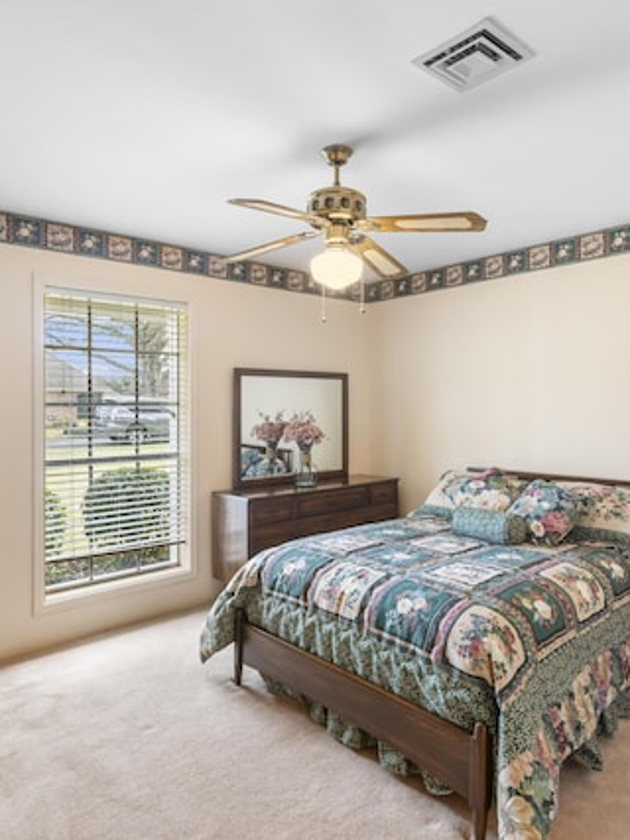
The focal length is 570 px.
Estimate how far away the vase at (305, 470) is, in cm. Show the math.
Endpoints: (302, 448), (306, 488)
True size ~ 32.3 cm
Apparent size = sqrt((306 - 302)**2 + (488 - 448)**2) = 40 px
Depth = focal length * true size / apparent size = 570 * 32.3 / 40 = 460.3 cm
